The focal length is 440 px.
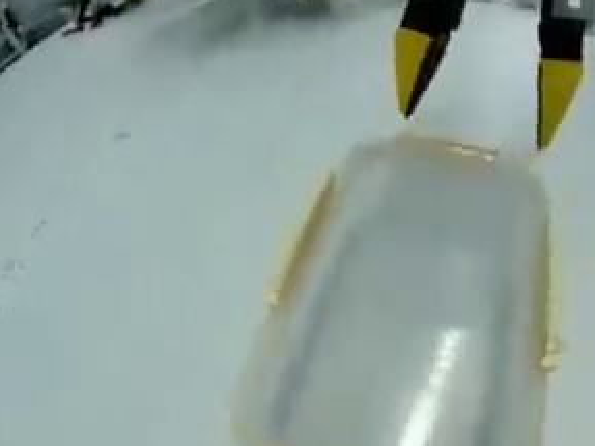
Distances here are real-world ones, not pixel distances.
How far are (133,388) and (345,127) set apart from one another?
261 mm

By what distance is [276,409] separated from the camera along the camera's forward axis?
0.205 meters

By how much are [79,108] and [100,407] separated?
398mm

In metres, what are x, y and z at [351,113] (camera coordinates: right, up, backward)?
(0.045, 0.100, -0.387)

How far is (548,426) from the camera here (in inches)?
7.09

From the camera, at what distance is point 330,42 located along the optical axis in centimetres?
50.8

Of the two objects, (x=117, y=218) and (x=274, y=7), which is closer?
(x=117, y=218)

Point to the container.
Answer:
(415, 345)

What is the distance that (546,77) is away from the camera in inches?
6.88

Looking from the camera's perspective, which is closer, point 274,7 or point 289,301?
point 289,301

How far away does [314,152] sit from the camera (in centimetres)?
35.1

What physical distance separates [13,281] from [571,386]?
39.9 cm

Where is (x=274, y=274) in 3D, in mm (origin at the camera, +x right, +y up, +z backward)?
(-14, -31, -268)

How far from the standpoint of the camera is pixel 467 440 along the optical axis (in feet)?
0.582

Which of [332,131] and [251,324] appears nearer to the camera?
[251,324]

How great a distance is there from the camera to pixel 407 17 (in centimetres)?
20.9

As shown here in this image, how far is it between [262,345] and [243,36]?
0.459 m

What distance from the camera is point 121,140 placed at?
1.349ft

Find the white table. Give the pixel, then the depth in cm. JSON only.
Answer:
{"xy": [73, 345], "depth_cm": 25.2}
